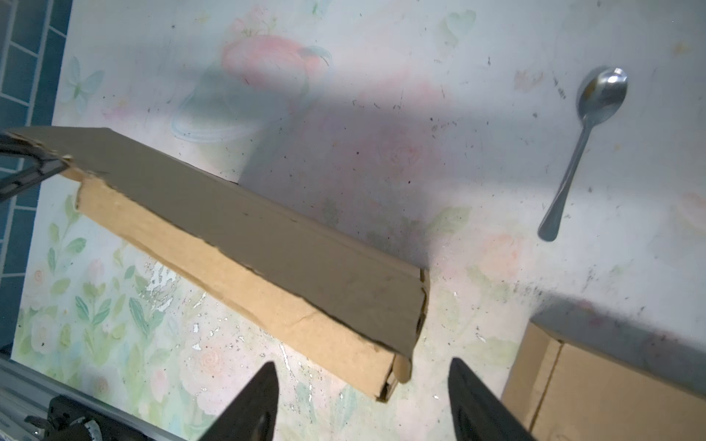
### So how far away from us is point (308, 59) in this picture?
Roughly 0.344 m

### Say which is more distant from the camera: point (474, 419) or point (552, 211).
Point (552, 211)

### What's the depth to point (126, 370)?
Roughly 0.388 m

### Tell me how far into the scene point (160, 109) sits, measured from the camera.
Roughly 0.407 m

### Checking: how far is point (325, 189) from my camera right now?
Roughly 0.324 m

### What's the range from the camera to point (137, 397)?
Roughly 0.379 m

